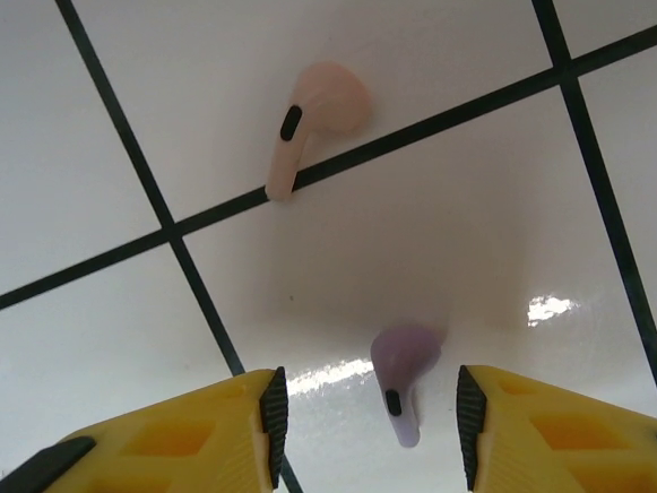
**Sweeping your gaze down the frame from its upper edge, which would you notice first, the small pale purple earbud located at x=405, y=351 or the pink earbud located at x=330, y=100?**
the pink earbud

**Counting pixel rows from the top of the image, which of the pink earbud located at x=330, y=100 or the small pale purple earbud located at x=405, y=351 has the lower row index?**
the pink earbud

